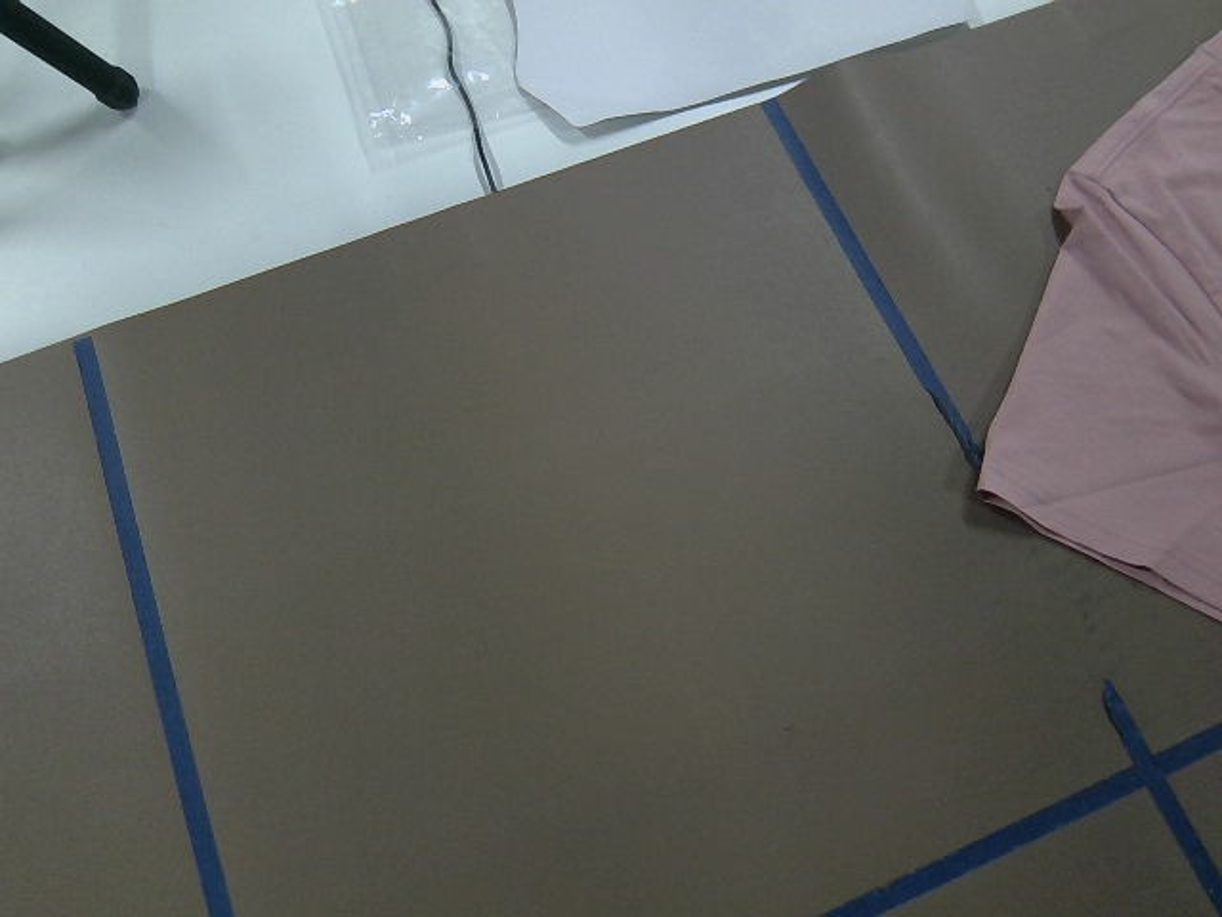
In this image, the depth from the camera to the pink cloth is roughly 453 mm.
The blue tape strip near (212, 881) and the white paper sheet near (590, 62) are 567 mm apart.
